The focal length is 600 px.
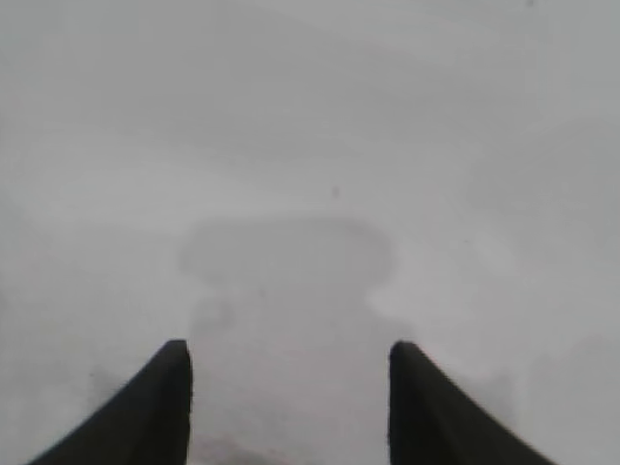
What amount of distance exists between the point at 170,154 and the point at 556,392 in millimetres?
183

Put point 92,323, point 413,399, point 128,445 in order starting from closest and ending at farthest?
point 128,445 < point 413,399 < point 92,323

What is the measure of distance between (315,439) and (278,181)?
0.10 m

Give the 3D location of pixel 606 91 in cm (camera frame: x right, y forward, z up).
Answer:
(12.6, 26.2, 6.0)

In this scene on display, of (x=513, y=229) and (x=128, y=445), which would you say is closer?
(x=128, y=445)

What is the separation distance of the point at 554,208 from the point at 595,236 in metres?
0.02

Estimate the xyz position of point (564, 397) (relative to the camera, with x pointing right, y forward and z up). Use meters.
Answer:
(0.100, 0.244, -0.065)

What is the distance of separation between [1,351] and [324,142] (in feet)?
0.51

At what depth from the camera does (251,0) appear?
26.2cm

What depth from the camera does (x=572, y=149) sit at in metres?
0.26

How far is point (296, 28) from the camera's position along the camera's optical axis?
26.1 centimetres

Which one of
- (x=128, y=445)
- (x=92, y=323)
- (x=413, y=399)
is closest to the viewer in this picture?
(x=128, y=445)

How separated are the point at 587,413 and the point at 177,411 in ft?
0.64

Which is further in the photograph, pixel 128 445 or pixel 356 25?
pixel 356 25

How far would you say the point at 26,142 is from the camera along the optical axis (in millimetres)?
251

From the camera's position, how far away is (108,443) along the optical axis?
82 mm

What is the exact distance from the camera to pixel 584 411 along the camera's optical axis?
0.799ft

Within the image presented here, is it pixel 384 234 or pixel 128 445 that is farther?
pixel 384 234

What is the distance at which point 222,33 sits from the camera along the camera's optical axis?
0.26m

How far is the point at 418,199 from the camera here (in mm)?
252

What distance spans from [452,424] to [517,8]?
0.23 m

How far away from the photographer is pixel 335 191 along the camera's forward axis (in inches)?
9.91

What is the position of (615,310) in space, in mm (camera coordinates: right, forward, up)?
(123, 249, -31)
